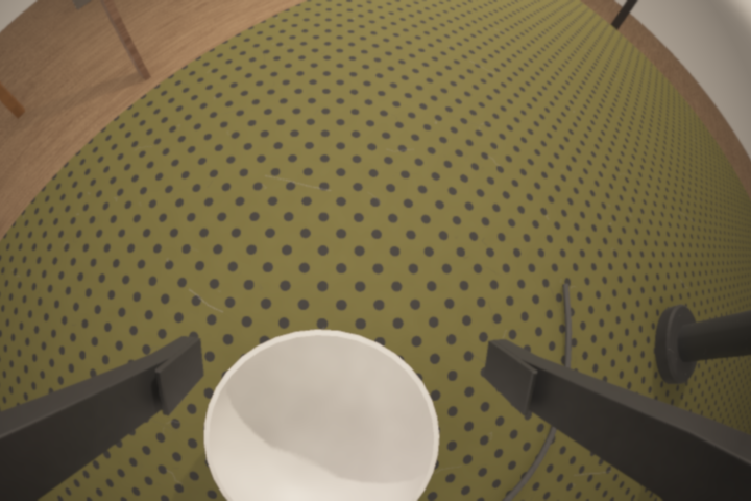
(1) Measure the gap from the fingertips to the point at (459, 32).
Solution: roughly 42.4 centimetres
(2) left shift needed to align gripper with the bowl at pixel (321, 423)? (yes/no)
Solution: yes
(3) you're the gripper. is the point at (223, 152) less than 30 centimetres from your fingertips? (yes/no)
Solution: yes
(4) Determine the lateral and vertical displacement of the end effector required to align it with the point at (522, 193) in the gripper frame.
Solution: 16.9 centimetres right and 8.4 centimetres up, then it's aligned.
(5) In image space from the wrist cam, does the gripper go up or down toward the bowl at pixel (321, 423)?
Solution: The gripper should go down.
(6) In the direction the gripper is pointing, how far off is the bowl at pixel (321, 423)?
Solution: Approx. 8.5 centimetres.
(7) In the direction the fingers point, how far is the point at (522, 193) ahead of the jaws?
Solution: 15.8 centimetres more.
